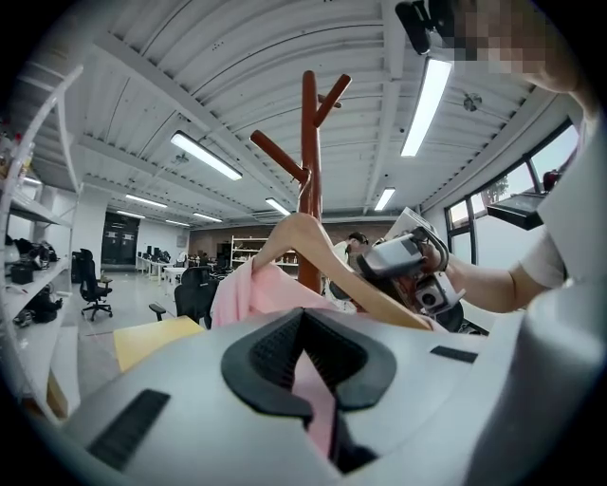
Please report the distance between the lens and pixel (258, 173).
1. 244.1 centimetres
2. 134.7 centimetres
1. 244.1 centimetres
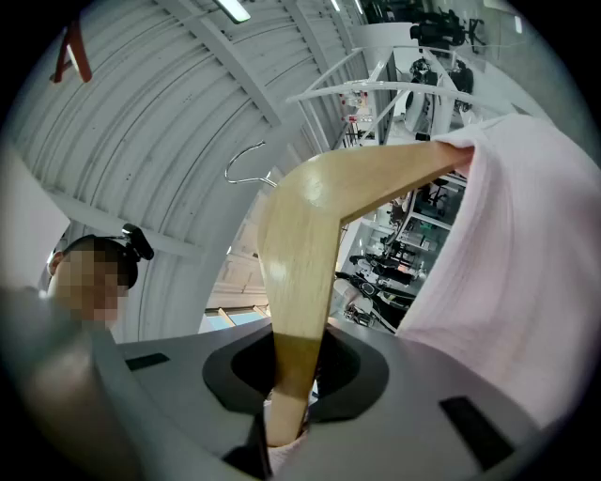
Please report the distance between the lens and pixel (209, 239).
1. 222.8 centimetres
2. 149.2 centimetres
2. 149.2 centimetres
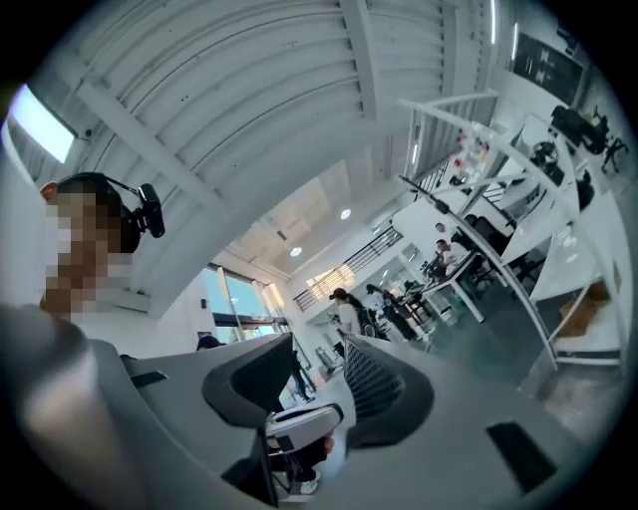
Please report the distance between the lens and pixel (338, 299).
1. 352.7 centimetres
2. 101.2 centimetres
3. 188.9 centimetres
3. 188.9 centimetres
